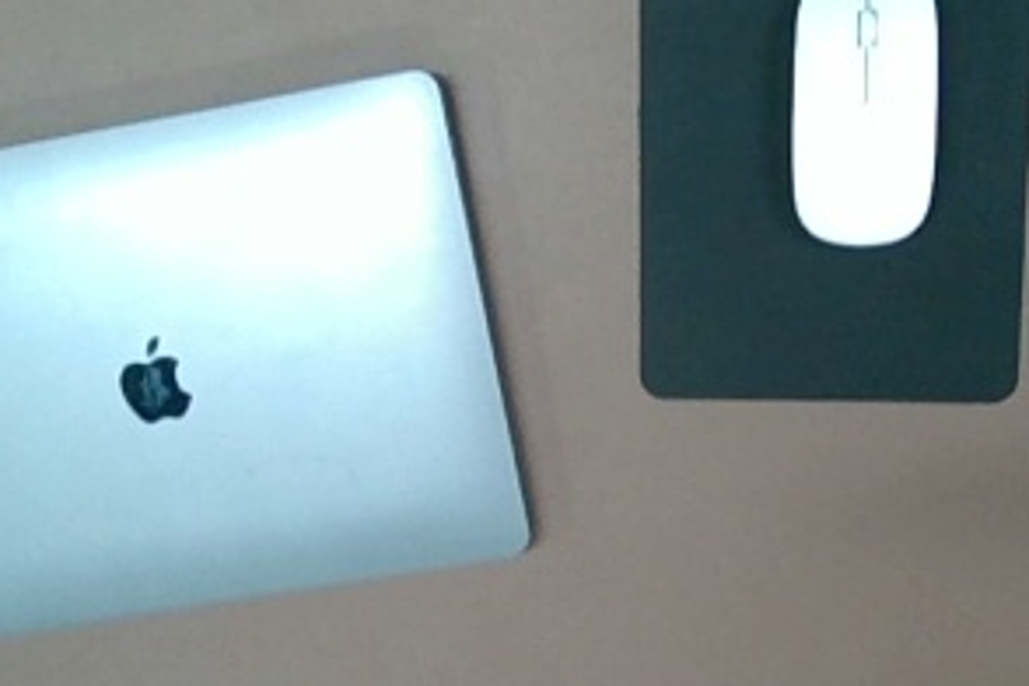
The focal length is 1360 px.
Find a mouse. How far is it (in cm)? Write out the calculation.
Pixel: (862, 75)
Opposite edges: (792, 103), (936, 103)
Span in pixels = 936 - 792 = 144 px
Actual span ≈ 5.8 cm
Depth = focal length × actual span / span in pixels = 1360 × 5.8 / 144 = 54.8 cm
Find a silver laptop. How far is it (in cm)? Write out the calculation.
Pixel: (173, 362)
Opposite edges: (102, 130), (191, 604)
Span in pixels = √((191 - 102)² + (604 - 130)²) = 482 px
Actual span ≈ 21.3 cm
Depth = focal length × actual span / span in pixels = 1360 × 21.3 / 482 = 60.1 cm
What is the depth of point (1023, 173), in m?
0.57
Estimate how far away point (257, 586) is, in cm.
61.5
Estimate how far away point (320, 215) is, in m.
0.58
